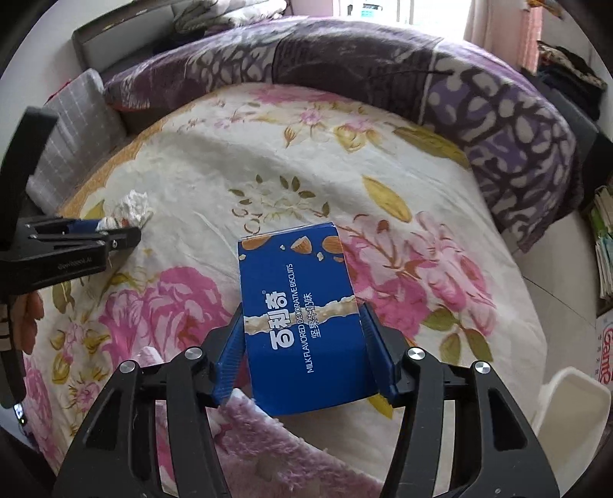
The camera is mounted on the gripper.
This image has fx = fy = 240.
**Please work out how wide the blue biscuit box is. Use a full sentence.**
The true width of the blue biscuit box is 5.2 centimetres.

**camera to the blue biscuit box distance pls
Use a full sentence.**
The blue biscuit box lies at roughly 9.4 centimetres from the camera.

